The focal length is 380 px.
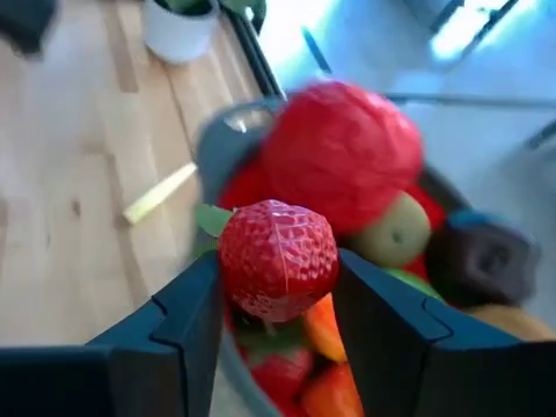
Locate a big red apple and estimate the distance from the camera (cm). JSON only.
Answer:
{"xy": [345, 146], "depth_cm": 16.5}

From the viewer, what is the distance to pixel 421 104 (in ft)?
7.86

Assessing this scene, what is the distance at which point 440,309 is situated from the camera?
0.237 feet

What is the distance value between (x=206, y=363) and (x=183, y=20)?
482 millimetres

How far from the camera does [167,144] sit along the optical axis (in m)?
0.46

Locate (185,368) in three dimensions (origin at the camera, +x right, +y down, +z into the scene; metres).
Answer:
(-0.016, 0.027, 0.063)

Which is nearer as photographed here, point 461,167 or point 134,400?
point 134,400

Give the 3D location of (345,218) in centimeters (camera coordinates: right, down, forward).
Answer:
(3.2, 0.5, 18.2)

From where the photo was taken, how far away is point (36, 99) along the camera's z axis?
1.370 feet

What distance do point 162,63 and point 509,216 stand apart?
2.16m

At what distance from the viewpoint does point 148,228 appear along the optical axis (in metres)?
0.39

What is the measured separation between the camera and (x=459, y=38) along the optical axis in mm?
3161

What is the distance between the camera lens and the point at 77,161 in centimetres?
39.8

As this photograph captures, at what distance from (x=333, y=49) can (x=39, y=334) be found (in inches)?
95.21

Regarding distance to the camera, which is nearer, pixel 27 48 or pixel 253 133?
pixel 27 48

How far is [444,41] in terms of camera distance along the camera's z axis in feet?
9.96

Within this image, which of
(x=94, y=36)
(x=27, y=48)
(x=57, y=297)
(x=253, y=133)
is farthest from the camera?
(x=94, y=36)

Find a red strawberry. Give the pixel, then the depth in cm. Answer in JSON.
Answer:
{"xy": [278, 260], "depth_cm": 9.1}

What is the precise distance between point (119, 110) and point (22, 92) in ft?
0.36
